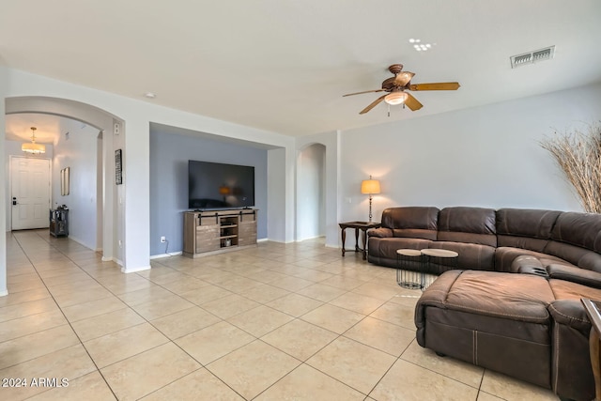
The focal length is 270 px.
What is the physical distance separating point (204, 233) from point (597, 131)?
20.0 feet

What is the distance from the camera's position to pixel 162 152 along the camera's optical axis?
5.07 metres

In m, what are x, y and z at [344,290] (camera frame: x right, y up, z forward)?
(0.53, -1.09, 3.26)

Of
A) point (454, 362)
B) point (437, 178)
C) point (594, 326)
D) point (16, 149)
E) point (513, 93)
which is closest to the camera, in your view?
point (594, 326)

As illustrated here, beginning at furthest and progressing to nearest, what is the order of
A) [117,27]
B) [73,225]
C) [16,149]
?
1. [16,149]
2. [73,225]
3. [117,27]

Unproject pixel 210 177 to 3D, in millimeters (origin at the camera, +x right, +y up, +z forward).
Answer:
(-1817, 457, 5445)

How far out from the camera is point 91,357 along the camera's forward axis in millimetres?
1907

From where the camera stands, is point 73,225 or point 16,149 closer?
point 73,225

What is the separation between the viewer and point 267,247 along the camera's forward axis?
6.10 m

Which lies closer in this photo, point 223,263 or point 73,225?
point 223,263

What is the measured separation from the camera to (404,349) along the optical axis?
2010 millimetres

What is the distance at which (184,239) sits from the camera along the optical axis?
5.31 m

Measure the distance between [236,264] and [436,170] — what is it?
3868 millimetres

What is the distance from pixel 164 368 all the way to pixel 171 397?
0.31 metres

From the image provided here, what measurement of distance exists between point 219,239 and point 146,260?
1.43 metres

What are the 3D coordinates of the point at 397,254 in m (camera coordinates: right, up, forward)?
(1.38, -0.76, 3.83)

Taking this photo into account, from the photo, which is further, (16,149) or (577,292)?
(16,149)

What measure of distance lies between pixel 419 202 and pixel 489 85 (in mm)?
2121

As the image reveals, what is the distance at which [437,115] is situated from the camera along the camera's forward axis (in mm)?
4758

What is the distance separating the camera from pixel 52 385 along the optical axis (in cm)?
163

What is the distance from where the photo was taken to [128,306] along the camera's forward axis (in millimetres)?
2785

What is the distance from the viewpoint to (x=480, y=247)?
3658 millimetres

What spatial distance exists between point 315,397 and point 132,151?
4.08 meters
